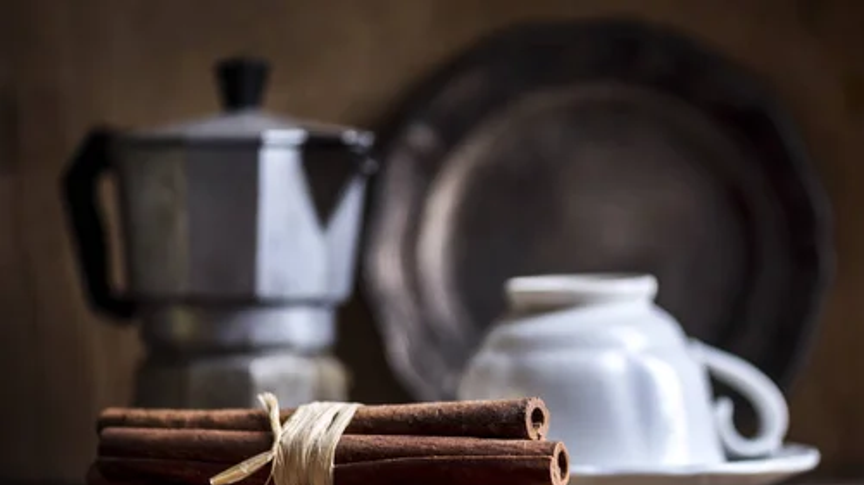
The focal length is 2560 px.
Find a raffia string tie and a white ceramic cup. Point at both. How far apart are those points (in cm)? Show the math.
Raffia string tie: pixel (300, 463), depth ≈ 50.4 cm
White ceramic cup: pixel (621, 375), depth ≈ 53.7 cm
Gap across the image ≈ 6.7 cm
Depth gap = 53.7 - 50.4 = 3.3 cm
Straight-line distance = sqrt(gap across the image^2 + depth gap^2) = sqrt(6.7^2 + 3.3^2) = 7.5 cm
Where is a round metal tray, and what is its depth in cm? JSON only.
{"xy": [595, 194], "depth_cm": 67.8}
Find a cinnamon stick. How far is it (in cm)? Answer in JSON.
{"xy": [357, 475], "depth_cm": 50.0}
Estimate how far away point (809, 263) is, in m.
0.66
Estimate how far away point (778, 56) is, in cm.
68.5
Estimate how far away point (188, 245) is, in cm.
59.9
